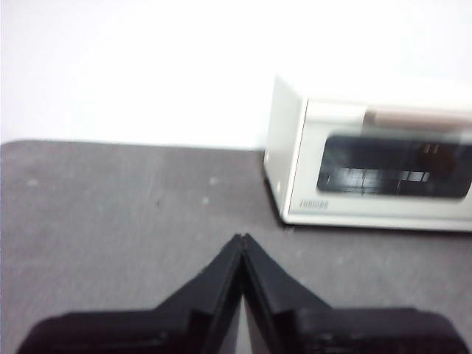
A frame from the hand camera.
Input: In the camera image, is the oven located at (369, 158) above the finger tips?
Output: Yes
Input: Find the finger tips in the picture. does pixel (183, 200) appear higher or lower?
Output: Higher
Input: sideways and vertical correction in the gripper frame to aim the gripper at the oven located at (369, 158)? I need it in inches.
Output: Right: 6.6 inches and down: 2.4 inches
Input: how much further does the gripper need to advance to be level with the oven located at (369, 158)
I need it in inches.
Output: Approximately 12.6 inches
